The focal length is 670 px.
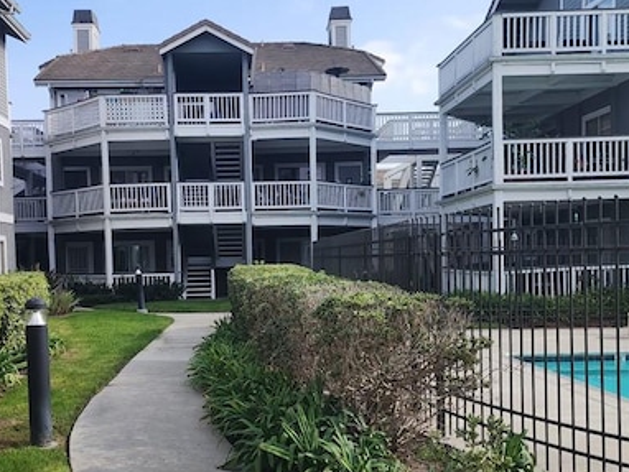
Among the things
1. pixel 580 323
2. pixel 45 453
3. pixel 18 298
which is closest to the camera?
pixel 45 453

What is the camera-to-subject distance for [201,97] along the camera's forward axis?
24.1 meters

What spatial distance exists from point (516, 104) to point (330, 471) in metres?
20.2

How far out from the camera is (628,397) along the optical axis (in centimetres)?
960

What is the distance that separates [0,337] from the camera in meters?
8.92

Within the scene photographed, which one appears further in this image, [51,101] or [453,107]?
[51,101]

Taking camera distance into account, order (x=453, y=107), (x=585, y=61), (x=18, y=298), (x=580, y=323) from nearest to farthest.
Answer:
(x=18, y=298) → (x=580, y=323) → (x=585, y=61) → (x=453, y=107)

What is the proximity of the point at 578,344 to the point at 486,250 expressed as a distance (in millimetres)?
6918

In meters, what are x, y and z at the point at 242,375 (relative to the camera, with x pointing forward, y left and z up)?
(7.23, 0.78, -1.53)

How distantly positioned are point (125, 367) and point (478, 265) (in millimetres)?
5310

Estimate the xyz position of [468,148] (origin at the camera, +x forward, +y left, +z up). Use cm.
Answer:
(3022, -654, 372)

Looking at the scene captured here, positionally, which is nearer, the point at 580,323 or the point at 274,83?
the point at 580,323

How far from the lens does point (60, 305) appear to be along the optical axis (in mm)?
17067

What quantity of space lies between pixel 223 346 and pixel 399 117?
23.1 meters

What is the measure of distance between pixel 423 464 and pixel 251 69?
872 inches

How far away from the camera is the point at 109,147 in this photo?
24.9 m

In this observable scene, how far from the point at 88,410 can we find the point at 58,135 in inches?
785

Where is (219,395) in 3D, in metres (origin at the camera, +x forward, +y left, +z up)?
(6.97, 1.00, -1.69)

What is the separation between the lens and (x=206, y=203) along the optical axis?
2379 cm

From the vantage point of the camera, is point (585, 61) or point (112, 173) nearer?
point (585, 61)

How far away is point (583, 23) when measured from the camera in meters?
18.8

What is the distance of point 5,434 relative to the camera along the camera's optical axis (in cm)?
595

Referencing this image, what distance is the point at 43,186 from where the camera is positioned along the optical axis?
3057 cm
